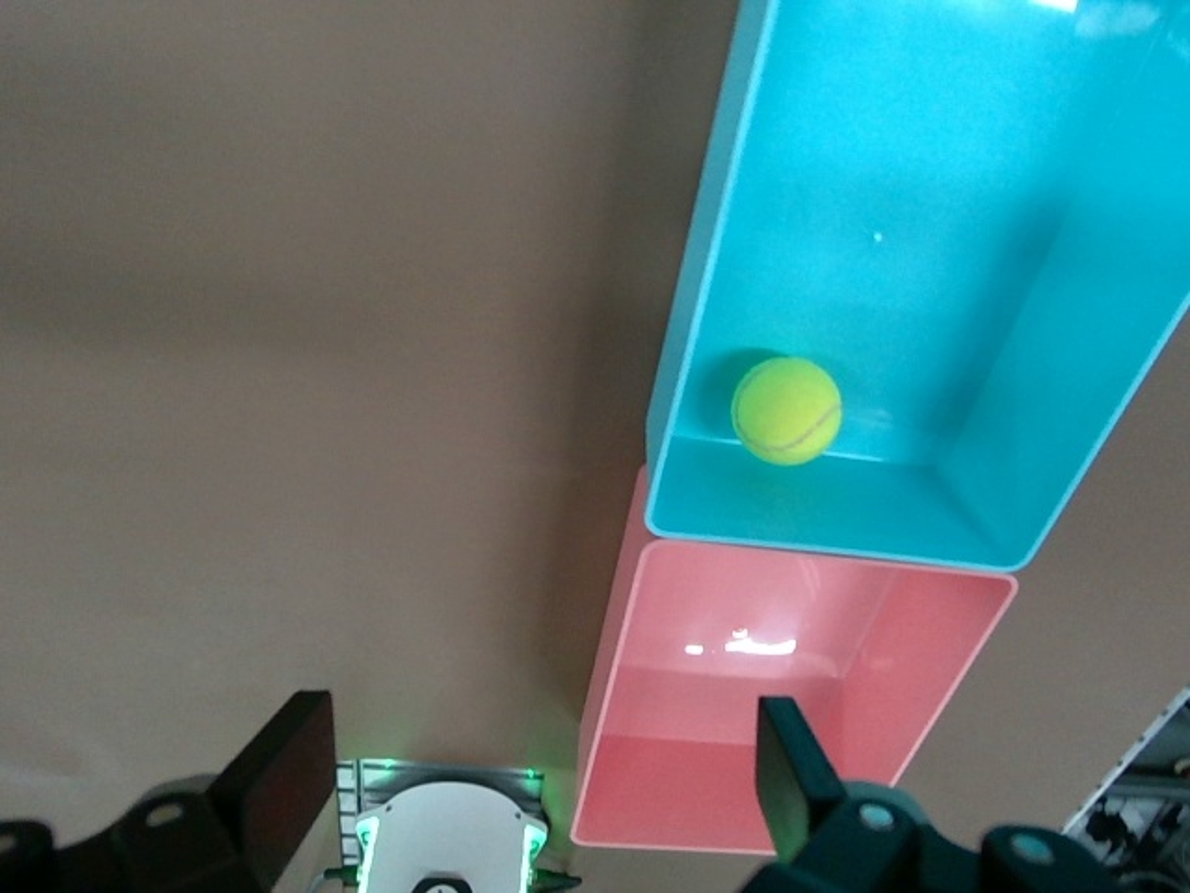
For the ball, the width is 64 millimetres.
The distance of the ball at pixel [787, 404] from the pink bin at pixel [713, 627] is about 240 millimetres.
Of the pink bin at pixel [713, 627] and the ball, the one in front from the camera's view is the ball.
